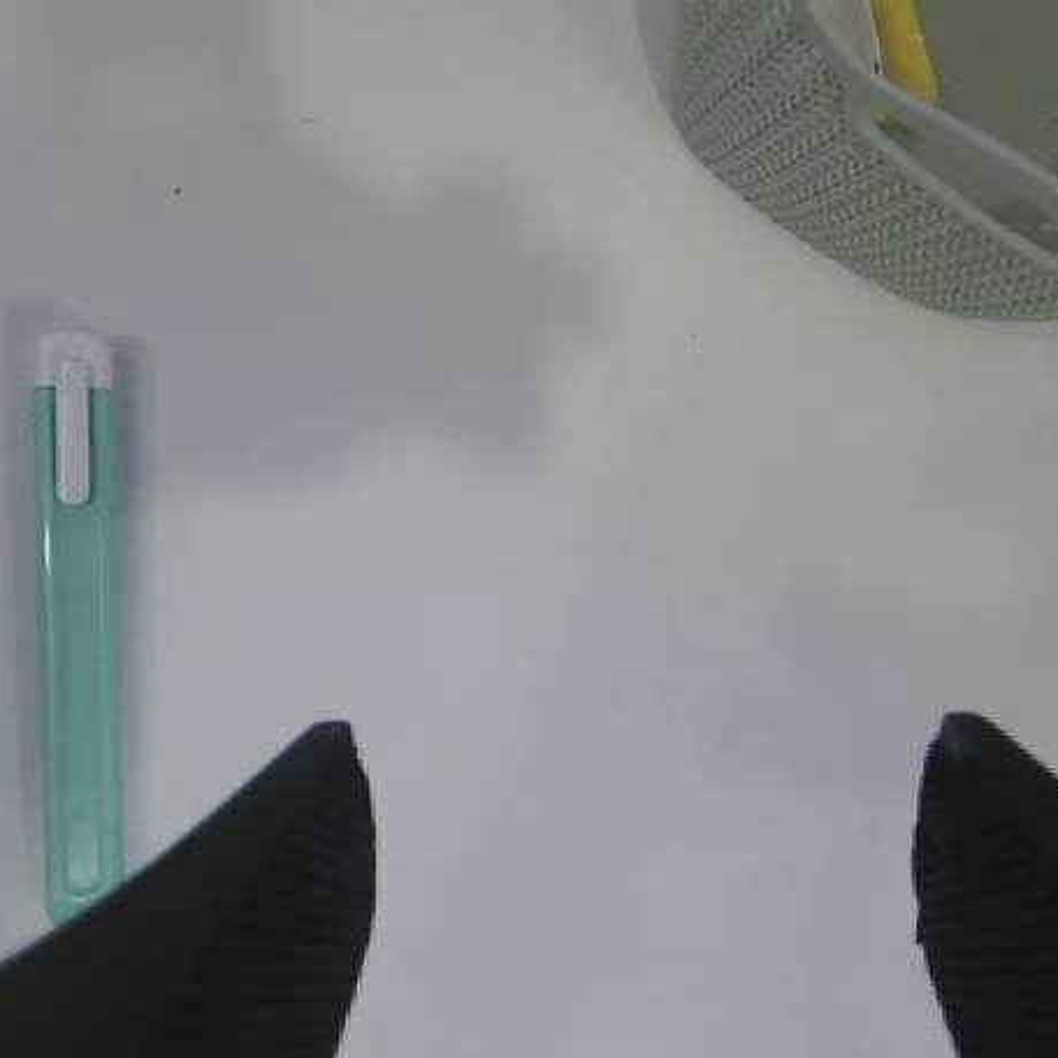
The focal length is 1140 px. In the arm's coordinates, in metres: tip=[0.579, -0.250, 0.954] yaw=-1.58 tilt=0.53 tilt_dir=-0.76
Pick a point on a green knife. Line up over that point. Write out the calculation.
Green knife: at (80, 629)
Spot straight below the gripper: (370, 589)
Offset right in the picture ≈ -0.062 m
Offset up in the picture ≈ -0.005 m
Picture right, in the arm's axes = (cos(yaw), sin(yaw)) = (cos(-1.58), sin(-1.58)) = (-0.009, -1.000)
Picture up, in the arm's axes = (-sin(yaw), cos(yaw)) = (1.000, -0.009)
Move = offset right × picture right + offset up × picture up = -0.062 × (-0.009, -1.000) + (-0.005) × (1.000, -0.009) = (-0.004, 0.062) m
Goal = tip + move = (0.579, -0.250) + (-0.004, 0.062) = (0.575, -0.188) m
Length of the move = √((-0.004)² + 0.062²) = 0.062 m
Lined up before the move (within 0.02 m)? 0.062 ≥ 0.02, so no
